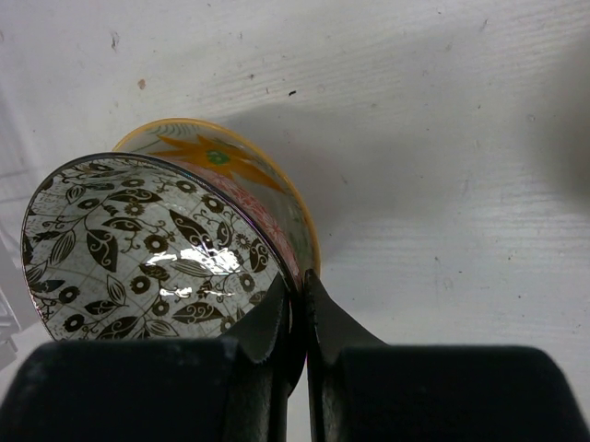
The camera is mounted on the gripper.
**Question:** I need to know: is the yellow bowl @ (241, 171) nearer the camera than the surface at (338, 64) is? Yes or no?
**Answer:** Yes

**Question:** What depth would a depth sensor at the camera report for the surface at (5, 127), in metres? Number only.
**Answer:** 0.255

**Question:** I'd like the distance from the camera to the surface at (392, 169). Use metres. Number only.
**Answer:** 0.185

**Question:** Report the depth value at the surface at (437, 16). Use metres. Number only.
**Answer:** 0.155

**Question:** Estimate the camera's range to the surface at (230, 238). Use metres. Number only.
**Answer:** 0.171

